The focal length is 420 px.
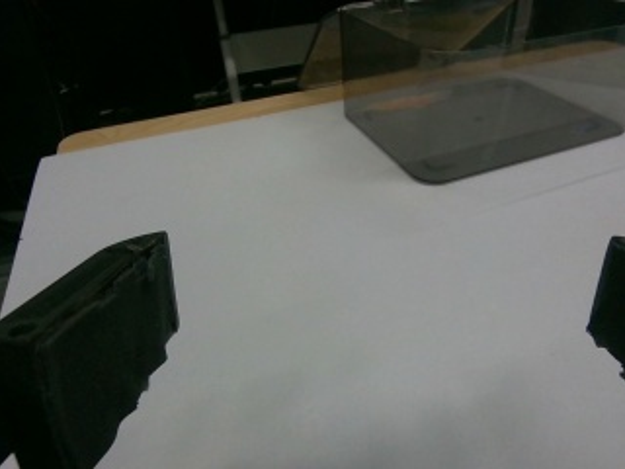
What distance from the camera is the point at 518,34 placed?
44.6 centimetres

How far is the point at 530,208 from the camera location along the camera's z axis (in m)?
0.287

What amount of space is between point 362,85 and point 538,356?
0.263 meters

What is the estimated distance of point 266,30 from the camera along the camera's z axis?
159.5 cm

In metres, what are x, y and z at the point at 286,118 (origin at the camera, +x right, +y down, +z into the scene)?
(-0.026, -0.117, 0.429)

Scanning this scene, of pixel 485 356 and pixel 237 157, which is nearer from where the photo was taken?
pixel 485 356

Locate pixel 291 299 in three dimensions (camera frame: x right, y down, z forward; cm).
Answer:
(-1.1, 3.7, 23.8)

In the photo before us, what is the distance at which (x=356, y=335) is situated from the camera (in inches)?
8.49

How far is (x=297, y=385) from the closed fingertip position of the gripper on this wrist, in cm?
10.8

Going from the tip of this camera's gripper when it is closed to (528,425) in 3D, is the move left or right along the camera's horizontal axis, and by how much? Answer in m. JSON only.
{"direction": "right", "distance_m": 0.072}

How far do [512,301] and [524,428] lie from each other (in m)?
0.073

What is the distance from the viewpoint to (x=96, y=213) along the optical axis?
1.044 ft

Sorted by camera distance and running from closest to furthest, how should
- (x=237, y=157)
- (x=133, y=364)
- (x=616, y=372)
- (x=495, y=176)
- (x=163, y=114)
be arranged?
(x=133, y=364) < (x=616, y=372) < (x=495, y=176) < (x=237, y=157) < (x=163, y=114)

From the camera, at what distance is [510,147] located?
1.042 feet

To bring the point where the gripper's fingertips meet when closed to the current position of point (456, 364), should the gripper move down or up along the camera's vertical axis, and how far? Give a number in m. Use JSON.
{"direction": "down", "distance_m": 0.056}

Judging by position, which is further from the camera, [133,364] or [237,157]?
[237,157]

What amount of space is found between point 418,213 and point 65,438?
0.259m

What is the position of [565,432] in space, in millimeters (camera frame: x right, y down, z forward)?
(105, 82, 167)

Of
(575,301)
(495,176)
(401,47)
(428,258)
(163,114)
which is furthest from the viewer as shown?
(163,114)

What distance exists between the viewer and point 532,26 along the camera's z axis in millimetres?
434

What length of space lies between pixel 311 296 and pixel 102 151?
0.269 meters

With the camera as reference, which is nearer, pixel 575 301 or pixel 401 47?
pixel 575 301

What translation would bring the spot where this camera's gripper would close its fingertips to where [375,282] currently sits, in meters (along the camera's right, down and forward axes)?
(0.018, 0.021, 0.132)

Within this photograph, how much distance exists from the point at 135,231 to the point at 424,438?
0.743 ft

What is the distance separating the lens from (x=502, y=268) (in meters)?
0.243

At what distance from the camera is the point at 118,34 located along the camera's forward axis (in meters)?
1.543

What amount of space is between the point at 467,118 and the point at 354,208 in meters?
0.101
